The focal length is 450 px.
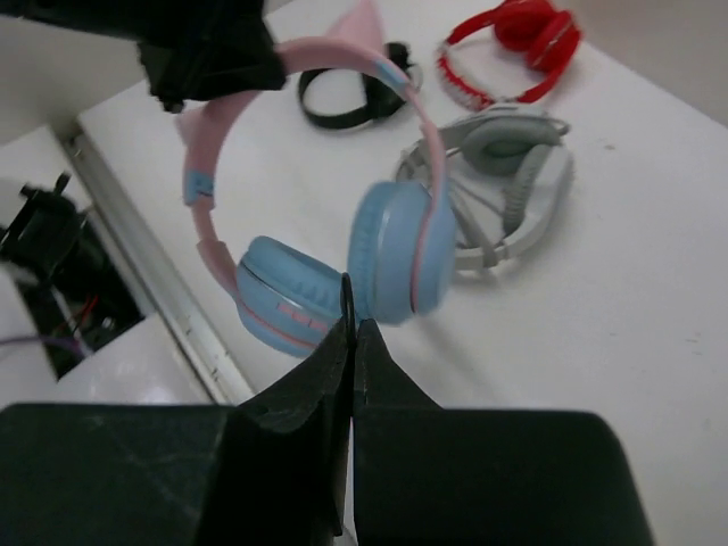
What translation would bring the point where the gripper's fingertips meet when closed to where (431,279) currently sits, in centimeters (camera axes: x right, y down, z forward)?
(3.8, -1.4, 10.4)

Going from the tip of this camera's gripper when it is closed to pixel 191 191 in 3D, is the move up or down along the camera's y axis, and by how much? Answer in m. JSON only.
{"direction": "up", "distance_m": 0.072}

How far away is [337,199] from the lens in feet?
1.92

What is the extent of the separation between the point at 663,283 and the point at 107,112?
81.0 centimetres

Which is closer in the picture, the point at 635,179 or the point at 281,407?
the point at 281,407

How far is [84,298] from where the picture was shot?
53.3 cm

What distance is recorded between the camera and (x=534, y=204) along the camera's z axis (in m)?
0.47

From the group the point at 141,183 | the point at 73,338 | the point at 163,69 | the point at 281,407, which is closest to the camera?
the point at 281,407

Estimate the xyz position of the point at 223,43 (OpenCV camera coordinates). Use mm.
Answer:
(-83, -124, 244)

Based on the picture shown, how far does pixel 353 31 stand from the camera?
27.7cm

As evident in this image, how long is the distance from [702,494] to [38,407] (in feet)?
1.77

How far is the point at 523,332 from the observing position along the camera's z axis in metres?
0.49

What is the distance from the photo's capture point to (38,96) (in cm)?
63.1

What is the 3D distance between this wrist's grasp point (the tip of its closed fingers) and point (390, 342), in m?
0.35

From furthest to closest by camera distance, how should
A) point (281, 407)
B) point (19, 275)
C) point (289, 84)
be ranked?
1. point (289, 84)
2. point (19, 275)
3. point (281, 407)

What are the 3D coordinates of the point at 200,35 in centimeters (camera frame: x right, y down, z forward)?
(-8.2, -11.1, 21.1)

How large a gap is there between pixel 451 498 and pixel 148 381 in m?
0.53

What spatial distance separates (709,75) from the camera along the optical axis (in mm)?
579

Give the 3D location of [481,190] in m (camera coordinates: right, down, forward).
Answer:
(0.140, -0.103, 0.578)

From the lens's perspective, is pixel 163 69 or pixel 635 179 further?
pixel 635 179

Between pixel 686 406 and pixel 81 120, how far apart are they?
2.901ft

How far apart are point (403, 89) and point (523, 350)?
0.33m

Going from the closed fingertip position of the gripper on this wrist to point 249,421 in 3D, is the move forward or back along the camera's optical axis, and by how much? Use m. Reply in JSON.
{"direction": "back", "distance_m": 0.112}

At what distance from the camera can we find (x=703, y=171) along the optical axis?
0.57 metres

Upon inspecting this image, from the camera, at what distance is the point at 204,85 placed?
0.26 m

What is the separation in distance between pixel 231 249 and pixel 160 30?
1.229 feet

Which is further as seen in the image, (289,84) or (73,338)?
(289,84)
